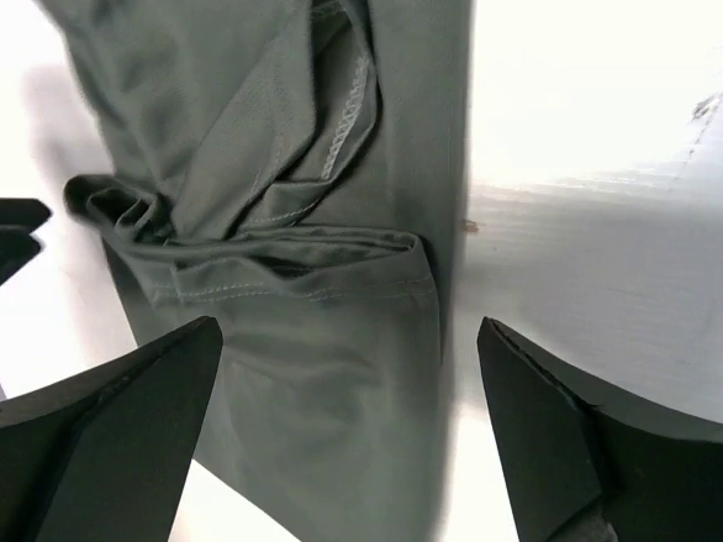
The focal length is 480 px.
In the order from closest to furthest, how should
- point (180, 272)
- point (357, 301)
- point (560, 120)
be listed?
point (560, 120)
point (357, 301)
point (180, 272)

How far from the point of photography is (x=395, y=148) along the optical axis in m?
0.175

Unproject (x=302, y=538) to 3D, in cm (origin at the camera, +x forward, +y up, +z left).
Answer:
(32.4, -18.1, 4.0)

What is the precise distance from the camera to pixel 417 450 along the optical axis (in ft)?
0.745

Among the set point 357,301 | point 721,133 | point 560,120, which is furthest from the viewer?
point 357,301

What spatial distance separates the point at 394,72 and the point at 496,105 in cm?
3.8

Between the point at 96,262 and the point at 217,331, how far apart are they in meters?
0.257

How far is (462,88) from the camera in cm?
15.3

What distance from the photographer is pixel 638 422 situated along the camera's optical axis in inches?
2.75

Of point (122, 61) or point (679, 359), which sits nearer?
point (679, 359)

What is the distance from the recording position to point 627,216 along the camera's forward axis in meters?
0.139

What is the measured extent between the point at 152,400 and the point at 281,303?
0.124 meters

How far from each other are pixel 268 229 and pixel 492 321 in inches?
4.35

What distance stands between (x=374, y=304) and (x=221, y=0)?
139 mm

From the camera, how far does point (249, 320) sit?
241 mm

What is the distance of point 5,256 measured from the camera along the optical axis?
204mm

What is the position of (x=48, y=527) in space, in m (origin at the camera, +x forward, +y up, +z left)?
(0.071, -0.038, 0.046)

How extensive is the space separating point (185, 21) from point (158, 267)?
0.116 metres

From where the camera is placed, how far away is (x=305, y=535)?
0.321 meters

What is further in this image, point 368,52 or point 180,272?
point 180,272

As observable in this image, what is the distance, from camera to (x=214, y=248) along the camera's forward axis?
22.1 cm

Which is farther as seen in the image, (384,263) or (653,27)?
(384,263)

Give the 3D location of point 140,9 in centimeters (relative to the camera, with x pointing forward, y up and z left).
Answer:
(22.7, 12.3, 10.4)
